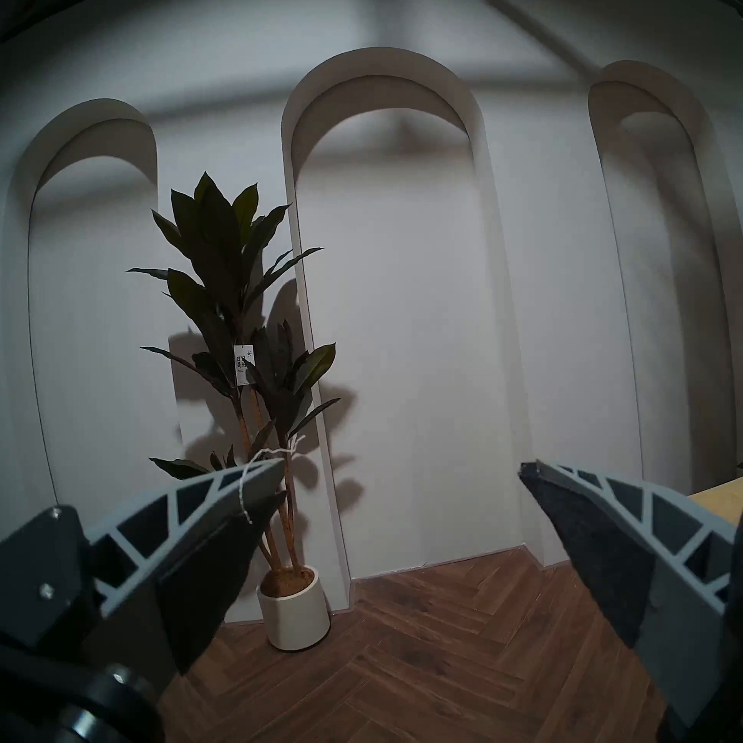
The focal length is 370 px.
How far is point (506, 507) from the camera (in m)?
1.63
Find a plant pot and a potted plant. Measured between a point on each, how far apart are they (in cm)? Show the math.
Plant pot: at (295, 619), depth ≈ 112.2 cm
Potted plant: at (220, 236), depth ≈ 101.2 cm
Gap in the image plane ≈ 121.3 cm
Depth gap = 112.2 − 101.2 = 11.0 cm
Straight-line distance = √(gap in the image plane² + depth gap²) = √(121.3² + 11.0²) = 121.8 cm
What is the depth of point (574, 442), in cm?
147.0
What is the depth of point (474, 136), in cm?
152.8
